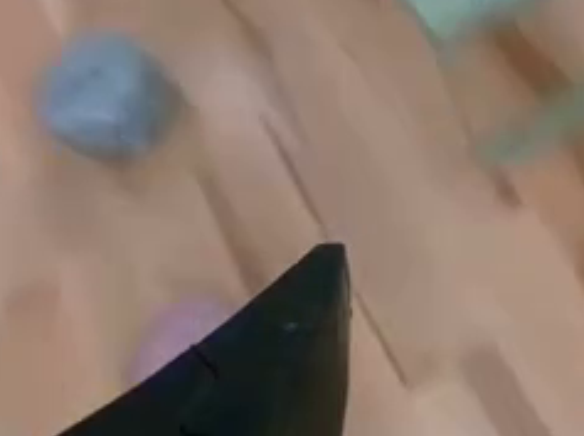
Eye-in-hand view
In reality, the squat blue-grey holder at x=107, y=94 is 6 centimetres wide.
The scene depth at the squat blue-grey holder at x=107, y=94 is 39 centimetres.
